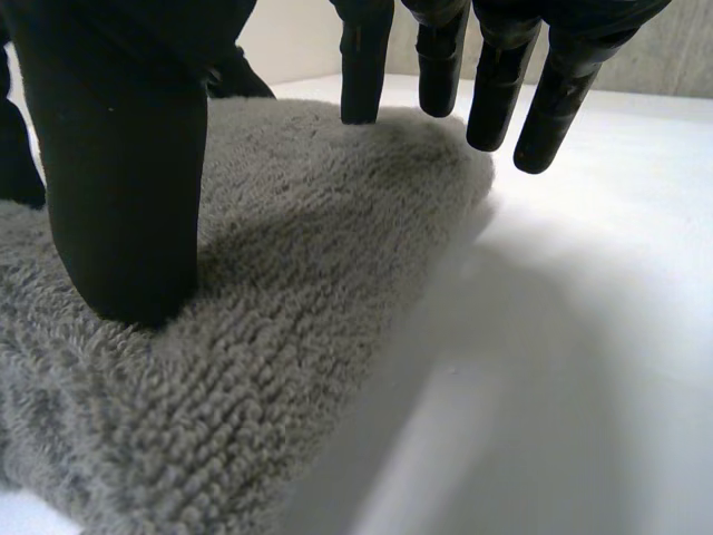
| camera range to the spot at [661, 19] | 516 mm. |
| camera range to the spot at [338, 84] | 745 mm. |
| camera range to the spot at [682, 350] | 166 mm. |
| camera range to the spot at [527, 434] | 146 mm. |
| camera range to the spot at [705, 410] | 144 mm. |
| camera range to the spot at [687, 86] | 521 mm. |
